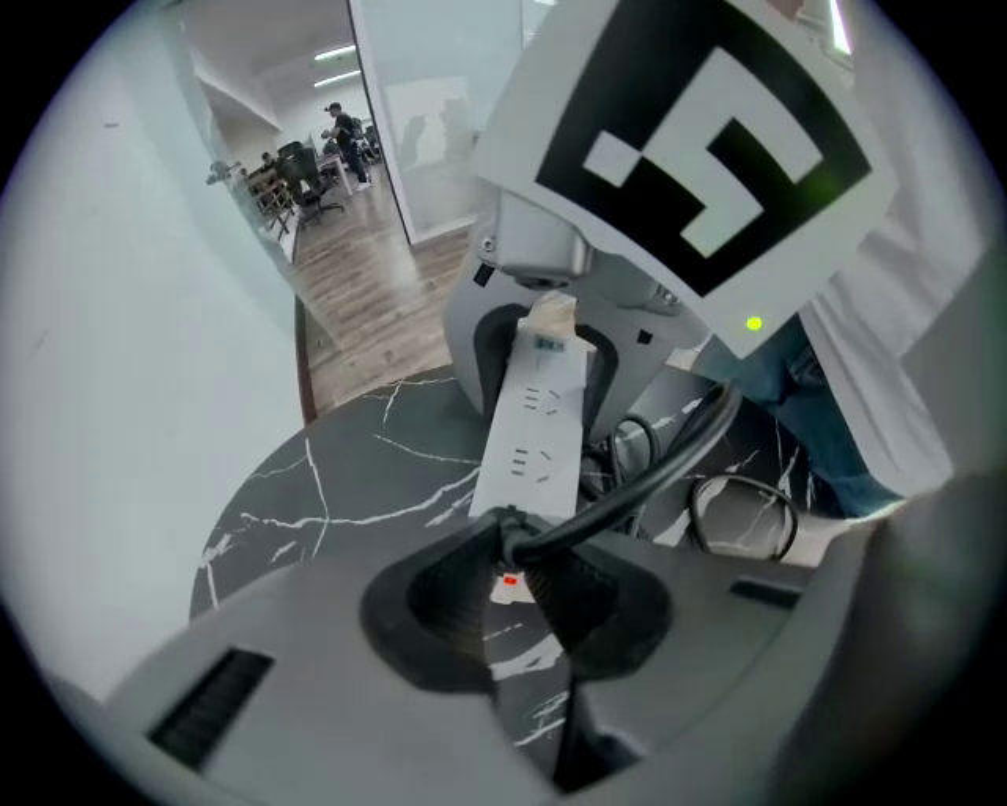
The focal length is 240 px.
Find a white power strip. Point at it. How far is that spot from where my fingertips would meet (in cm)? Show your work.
Where the fingertips would meet: at (521, 511), depth ≈ 11.0 cm
White power strip: at (529, 471), depth ≈ 12.7 cm
Ahead = object depth - fingertip depth = 12.7 - 11.0 = 1.7 cm
Right of the fingertips ≈ 0.6 cm
Down from the fingertips ≈ -1.5 cm
Straight-line distance = √(ahead² + right² + down²) = √(1.7² + 0.6² + (-1.5)²) = 2.3 cm
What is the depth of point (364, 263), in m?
1.57
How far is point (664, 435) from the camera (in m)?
0.17
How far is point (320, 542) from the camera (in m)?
0.13
